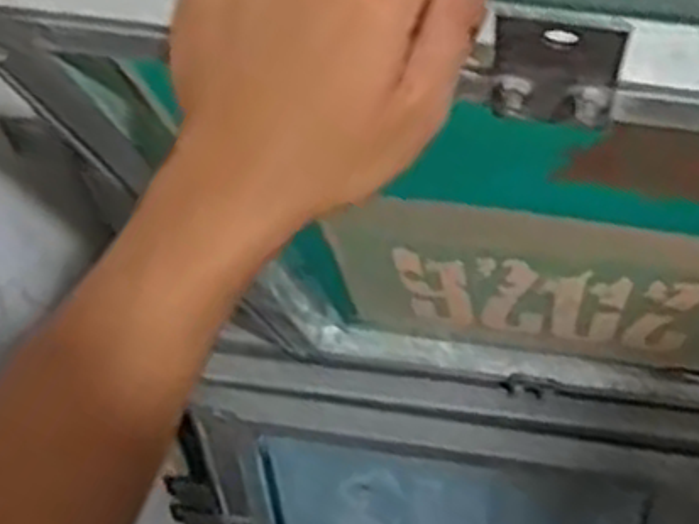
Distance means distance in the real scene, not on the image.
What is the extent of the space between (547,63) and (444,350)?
66.9 centimetres

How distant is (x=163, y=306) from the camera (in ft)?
1.293

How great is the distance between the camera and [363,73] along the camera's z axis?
377mm

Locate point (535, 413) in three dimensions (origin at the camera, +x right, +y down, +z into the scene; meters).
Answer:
(0.180, 0.147, 1.049)

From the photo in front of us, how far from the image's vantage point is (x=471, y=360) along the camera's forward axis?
102.7 cm

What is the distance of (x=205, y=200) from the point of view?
39.0 centimetres

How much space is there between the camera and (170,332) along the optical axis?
0.396 metres

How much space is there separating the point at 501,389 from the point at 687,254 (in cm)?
41.1

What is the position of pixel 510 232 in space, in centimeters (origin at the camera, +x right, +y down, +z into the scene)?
(10.1, -1.9, 68.4)

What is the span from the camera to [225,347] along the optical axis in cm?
110.6

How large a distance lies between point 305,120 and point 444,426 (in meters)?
0.751

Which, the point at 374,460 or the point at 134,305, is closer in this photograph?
the point at 134,305

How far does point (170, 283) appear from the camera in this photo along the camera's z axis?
39.3 cm

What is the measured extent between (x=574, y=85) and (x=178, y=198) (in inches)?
5.70

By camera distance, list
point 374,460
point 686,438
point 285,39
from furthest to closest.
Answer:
1. point 374,460
2. point 686,438
3. point 285,39

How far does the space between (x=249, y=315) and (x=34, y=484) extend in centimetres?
64.5

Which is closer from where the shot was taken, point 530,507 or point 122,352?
point 122,352

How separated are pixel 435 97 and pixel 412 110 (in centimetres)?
1.1

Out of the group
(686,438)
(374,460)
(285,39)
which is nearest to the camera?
(285,39)

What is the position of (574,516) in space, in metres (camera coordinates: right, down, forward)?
(0.241, 0.275, 1.151)

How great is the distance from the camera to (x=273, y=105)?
381 millimetres

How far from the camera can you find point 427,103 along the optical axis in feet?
1.275
